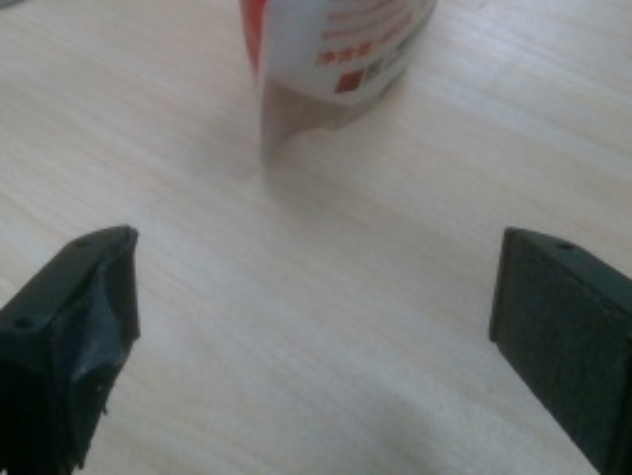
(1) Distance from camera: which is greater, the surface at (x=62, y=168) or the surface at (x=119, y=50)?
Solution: the surface at (x=119, y=50)
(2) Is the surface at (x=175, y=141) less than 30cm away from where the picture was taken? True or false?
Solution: true
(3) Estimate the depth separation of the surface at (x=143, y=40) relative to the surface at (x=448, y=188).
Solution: 3.2cm
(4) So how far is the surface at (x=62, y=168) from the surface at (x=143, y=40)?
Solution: 6.8cm
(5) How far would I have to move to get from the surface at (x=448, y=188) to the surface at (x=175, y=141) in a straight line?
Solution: 9.1cm
